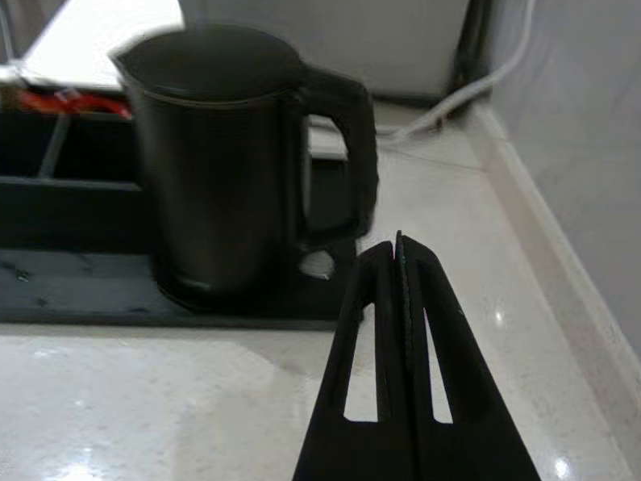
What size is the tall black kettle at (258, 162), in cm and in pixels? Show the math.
Real size ≈ 17.6 cm
Edge pixels: (231, 25), (280, 272)
Apparent size = sqrt((280 - 231)^2 + (272 - 25)^2) = 252 px
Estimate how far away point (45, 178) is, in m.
0.402
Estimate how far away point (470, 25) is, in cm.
63.6
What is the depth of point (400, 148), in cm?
60.7
